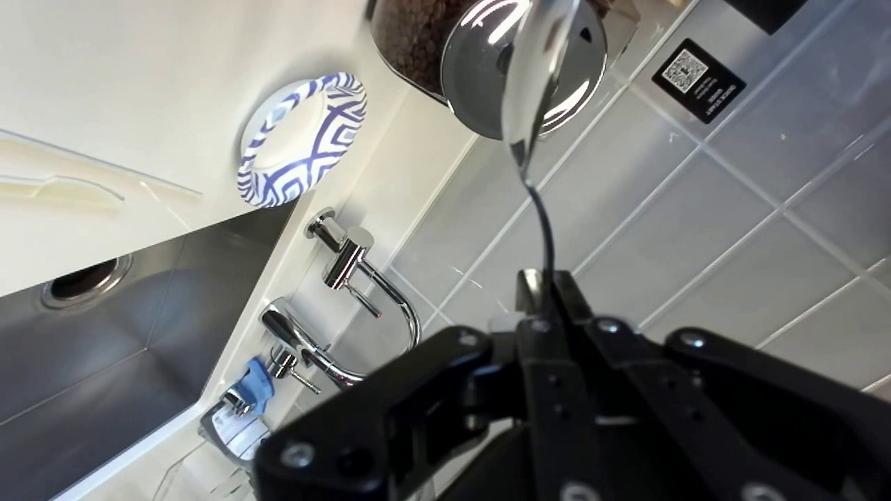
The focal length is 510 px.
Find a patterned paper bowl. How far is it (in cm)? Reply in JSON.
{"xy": [303, 143], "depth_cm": 52.1}
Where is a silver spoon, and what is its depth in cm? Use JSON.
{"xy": [527, 104], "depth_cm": 14.6}
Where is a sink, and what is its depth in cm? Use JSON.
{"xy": [175, 313], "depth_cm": 92.1}
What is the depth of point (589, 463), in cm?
7.4
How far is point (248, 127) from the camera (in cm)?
43.1
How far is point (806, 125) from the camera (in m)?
0.497
